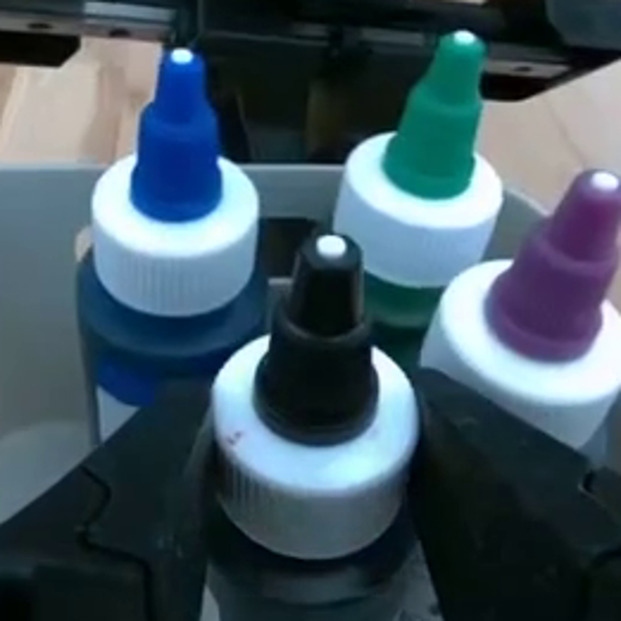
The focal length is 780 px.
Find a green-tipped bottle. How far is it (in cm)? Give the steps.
Location: (424, 205)
Endpoints: (357, 147), (491, 233)
Size in pixels = √((491 - 357)² + (233 - 147)²) = 159 px
Physical size ≈ 2.7 cm
Depth = focal length × physical size / size in pixels = 780 × 2.7 / 159 = 13.2 cm
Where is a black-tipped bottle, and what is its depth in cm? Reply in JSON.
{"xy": [308, 429], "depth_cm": 9.5}
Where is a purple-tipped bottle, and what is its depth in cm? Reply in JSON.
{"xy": [553, 312], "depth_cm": 9.8}
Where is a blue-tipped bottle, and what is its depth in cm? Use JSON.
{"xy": [174, 227], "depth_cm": 12.0}
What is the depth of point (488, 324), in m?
0.105
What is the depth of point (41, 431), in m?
0.202
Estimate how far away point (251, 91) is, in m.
0.186
